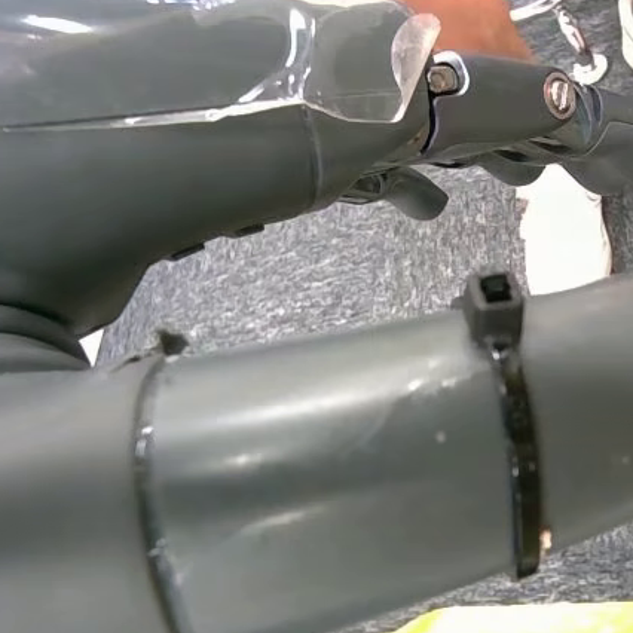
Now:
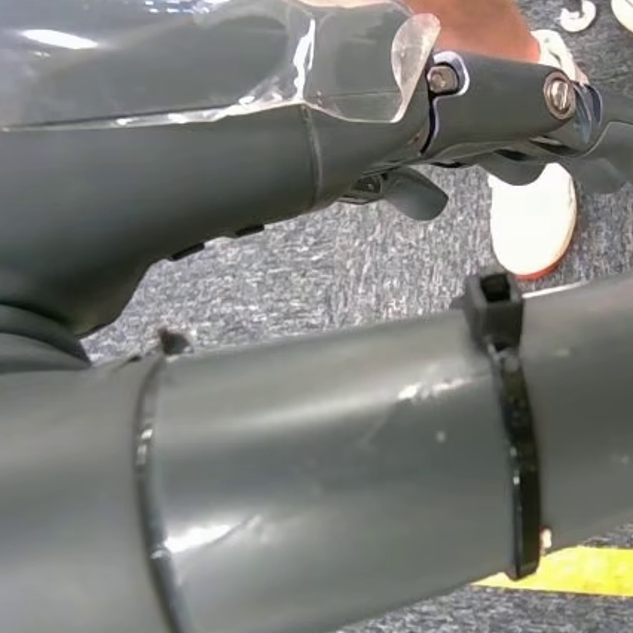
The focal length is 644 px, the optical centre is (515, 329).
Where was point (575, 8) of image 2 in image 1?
[587, 61]
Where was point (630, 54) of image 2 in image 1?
out of view
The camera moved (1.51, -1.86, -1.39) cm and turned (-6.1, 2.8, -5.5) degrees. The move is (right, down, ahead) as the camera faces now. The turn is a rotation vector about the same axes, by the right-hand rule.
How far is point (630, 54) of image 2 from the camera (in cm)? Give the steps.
Match in image 1: out of view, so can't triangulate
Depth ≈ 76.6 cm
